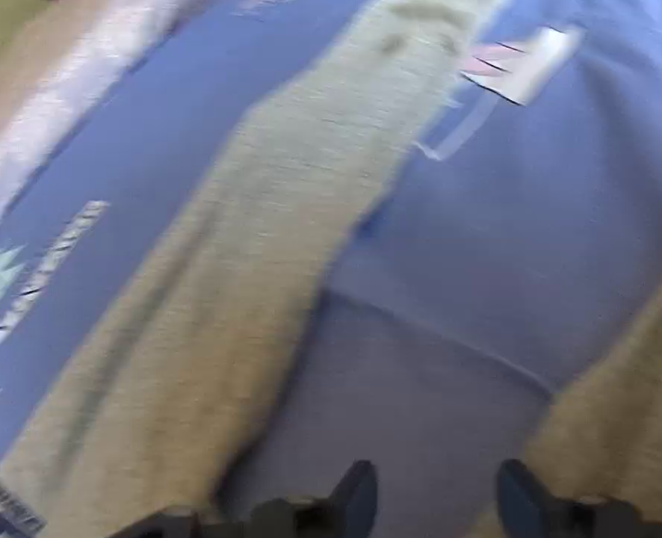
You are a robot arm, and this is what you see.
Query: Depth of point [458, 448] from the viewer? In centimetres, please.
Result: Approx. 18.2 cm.
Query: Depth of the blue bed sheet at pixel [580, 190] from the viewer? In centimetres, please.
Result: Approx. 22.3 cm.
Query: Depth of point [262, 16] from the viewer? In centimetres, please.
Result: Approx. 61.3 cm.
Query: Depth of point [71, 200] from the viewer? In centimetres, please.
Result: Approx. 56.6 cm.
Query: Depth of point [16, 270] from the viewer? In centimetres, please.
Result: Approx. 54.5 cm.
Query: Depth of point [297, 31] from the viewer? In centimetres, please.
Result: Approx. 52.0 cm.
